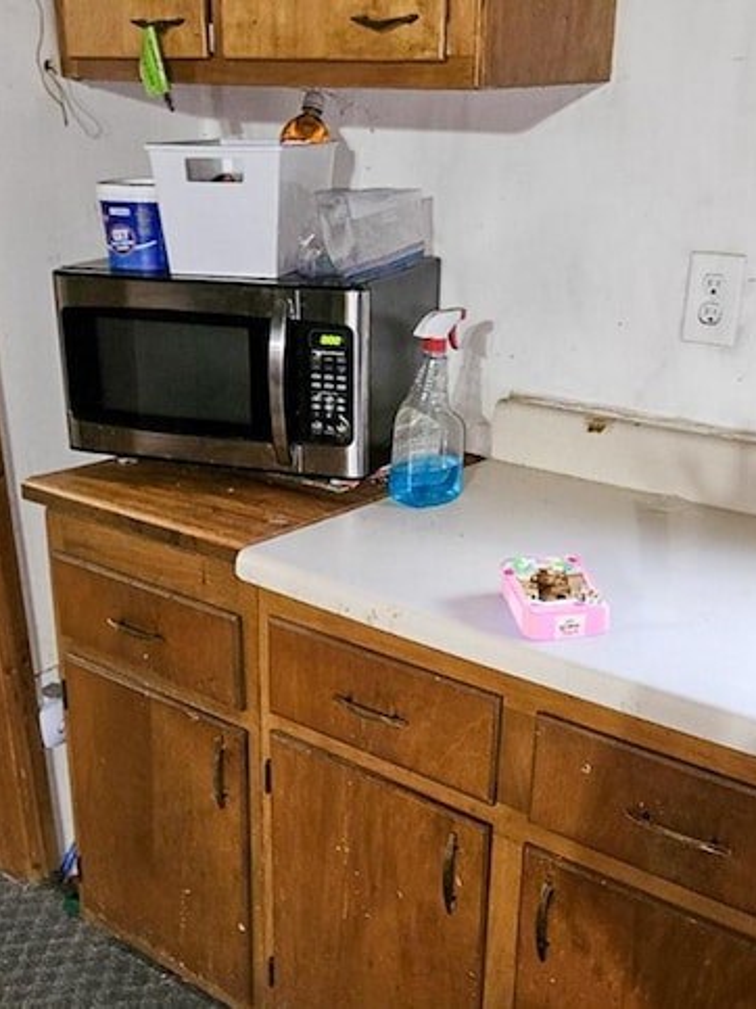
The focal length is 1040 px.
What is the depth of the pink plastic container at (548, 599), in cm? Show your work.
Edges: (504, 600), (605, 600)
True size ≈ 11.1 cm
Apparent size = 605 − 504 = 101 px
Distance from the camera = focal length × true size ÷ apparent size = 1040 × 11.1 ÷ 101 = 114.3 cm
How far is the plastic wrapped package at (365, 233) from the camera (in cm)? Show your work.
Edges: (303, 239), (432, 238)
True size ≈ 19.5 cm
Apparent size = √((432 − 303)² + (239 − 238)²) = 129 px
Distance from the camera = focal length × true size ÷ apparent size = 1040 × 19.5 ÷ 129 = 157.2 cm
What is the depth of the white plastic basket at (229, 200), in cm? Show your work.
Edges: (148, 161), (336, 161)
True size ≈ 26.5 cm
Apparent size = 336 − 148 = 188 px
Distance from the camera = focal length × true size ÷ apparent size = 1040 × 26.5 ÷ 188 = 146.6 cm
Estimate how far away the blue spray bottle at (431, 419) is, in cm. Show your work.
Edges: (426, 315), (426, 508)
True size ≈ 28.6 cm
Apparent size = 508 − 315 = 193 px
Distance from the camera = focal length × true size ÷ apparent size = 1040 × 28.6 ÷ 193 = 154.1 cm
